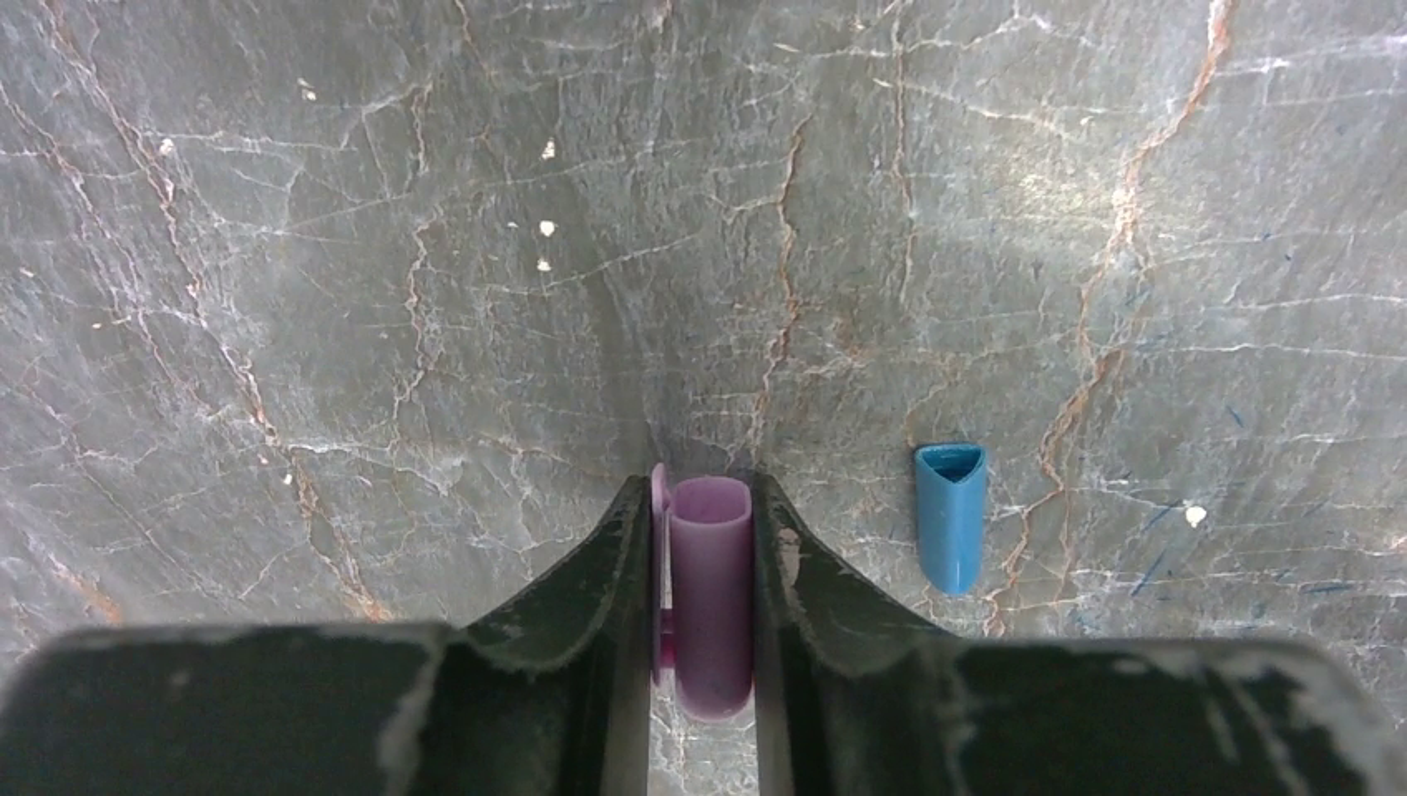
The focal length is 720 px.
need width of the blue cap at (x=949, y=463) I'd say 1.2 centimeters.
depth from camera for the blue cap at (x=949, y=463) Depth: 13.7 centimeters.
